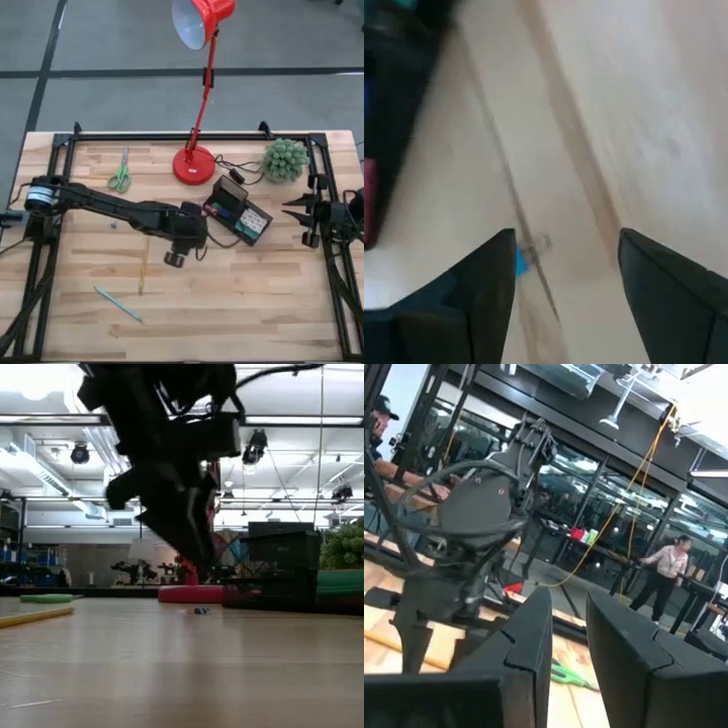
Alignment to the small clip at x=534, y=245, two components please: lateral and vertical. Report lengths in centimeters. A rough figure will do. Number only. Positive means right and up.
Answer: [-1, -3]
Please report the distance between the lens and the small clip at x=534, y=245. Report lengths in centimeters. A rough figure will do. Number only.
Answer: 17
